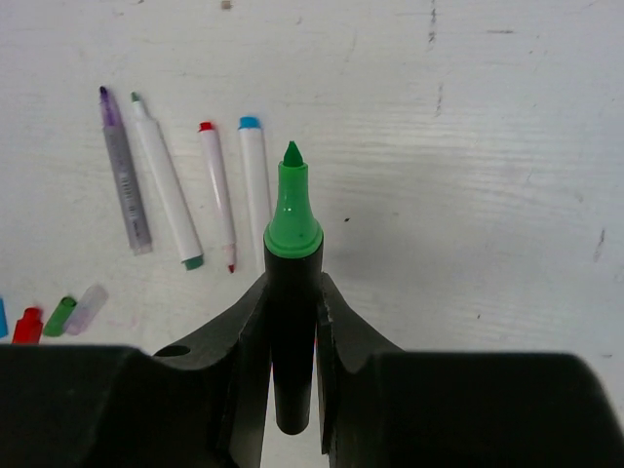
Point (x=274, y=367) appears at a camera distance of thirteen centimetres.
Of the pair point (x=38, y=332) and the black marker at (x=292, y=351), the one farther out is point (x=38, y=332).
In the depth comparison of point (x=144, y=215) and point (x=566, y=88), the closer one is point (x=566, y=88).
As the crow flies, the black marker at (x=292, y=351) to point (x=269, y=431) is fifteen centimetres.
Point (x=448, y=172) and point (x=38, y=332) sit about thirty-one centimetres from each other.
Point (x=194, y=309) appears at a camera distance of twenty-five centimetres.
Point (x=448, y=172) sits nineteen centimetres from the camera.
